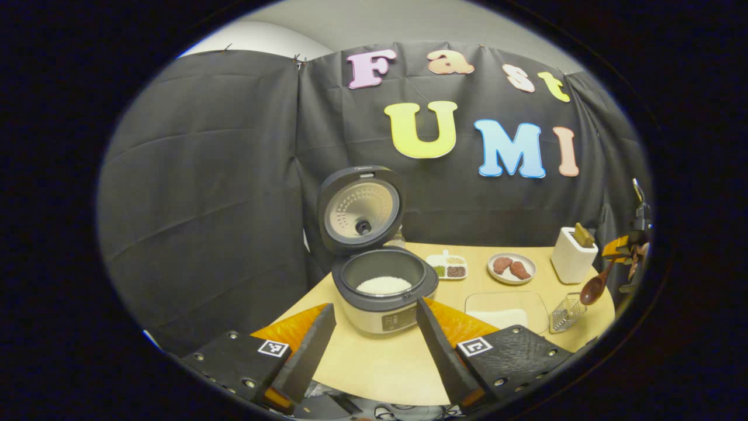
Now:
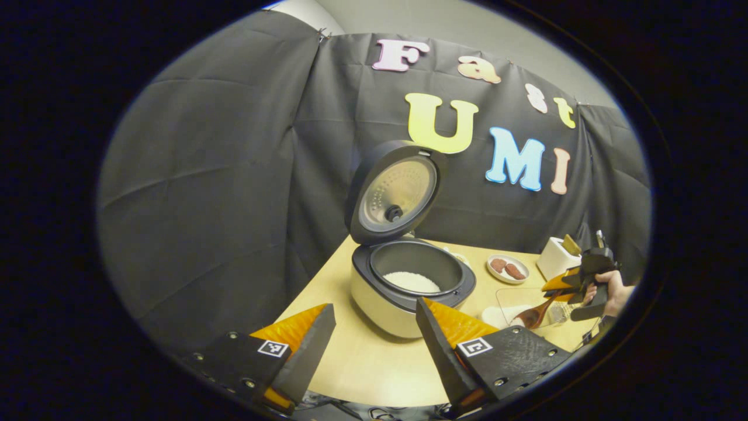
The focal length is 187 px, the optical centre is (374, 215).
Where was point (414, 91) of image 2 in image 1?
[391, 103]
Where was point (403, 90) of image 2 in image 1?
[382, 104]
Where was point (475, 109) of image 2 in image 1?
[454, 106]
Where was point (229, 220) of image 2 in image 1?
[252, 242]
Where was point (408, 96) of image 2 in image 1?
[386, 109]
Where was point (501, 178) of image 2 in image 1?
[497, 171]
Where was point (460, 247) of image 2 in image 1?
[462, 248]
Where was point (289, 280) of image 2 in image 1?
hidden
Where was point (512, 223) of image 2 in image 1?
[520, 217]
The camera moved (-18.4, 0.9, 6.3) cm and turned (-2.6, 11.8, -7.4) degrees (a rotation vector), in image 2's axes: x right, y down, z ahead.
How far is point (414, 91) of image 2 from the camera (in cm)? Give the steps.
Match in image 1: (391, 103)
Lens distortion: too large to triangulate
Estimated depth ≈ 69.7 cm
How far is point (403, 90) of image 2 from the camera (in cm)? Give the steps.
Match in image 1: (382, 104)
Lens distortion: too large to triangulate
Estimated depth ≈ 70.4 cm
